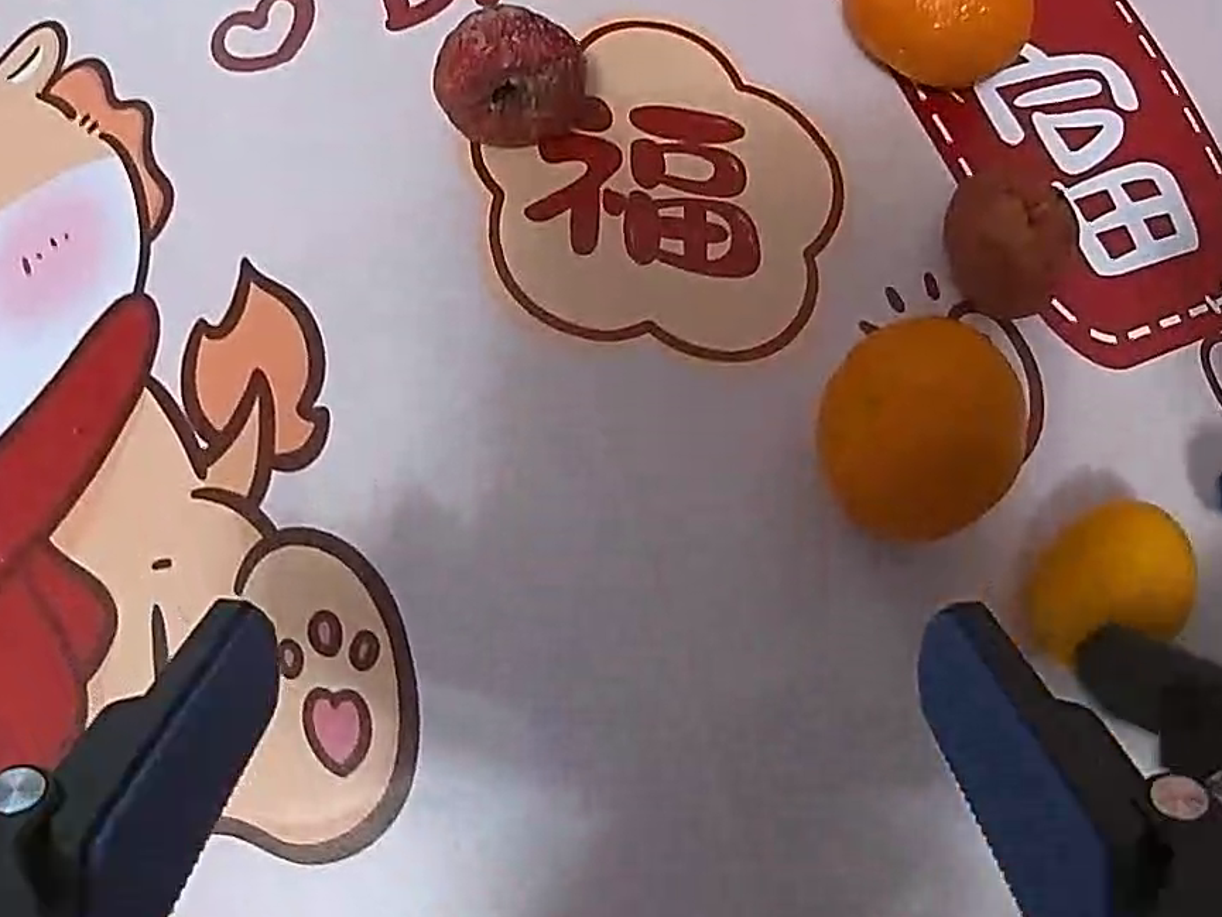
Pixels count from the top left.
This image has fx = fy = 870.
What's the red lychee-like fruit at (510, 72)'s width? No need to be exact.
0.03 meters
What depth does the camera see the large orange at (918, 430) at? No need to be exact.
0.14 meters
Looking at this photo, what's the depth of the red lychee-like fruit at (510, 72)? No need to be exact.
0.17 meters
